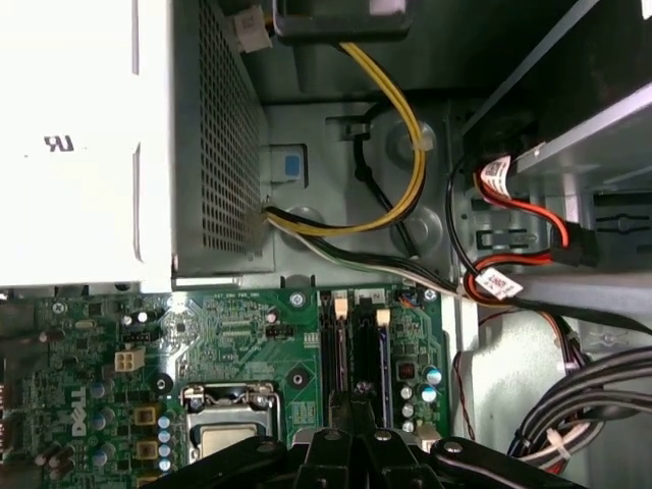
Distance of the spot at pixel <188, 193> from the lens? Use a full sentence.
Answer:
From the viewpoint of this photo, the spot at pixel <188, 193> is 9.3 cm away.
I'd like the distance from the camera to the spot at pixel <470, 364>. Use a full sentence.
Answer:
From the look of it, the spot at pixel <470, 364> is 23.3 cm from the camera.
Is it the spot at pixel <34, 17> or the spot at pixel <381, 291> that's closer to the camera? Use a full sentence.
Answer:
Of the two, the spot at pixel <34, 17> and the spot at pixel <381, 291>, the one nearest the camera is the spot at pixel <34, 17>.
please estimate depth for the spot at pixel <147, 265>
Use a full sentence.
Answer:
Looking through the camera, the spot at pixel <147, 265> is about 8.2 cm away.
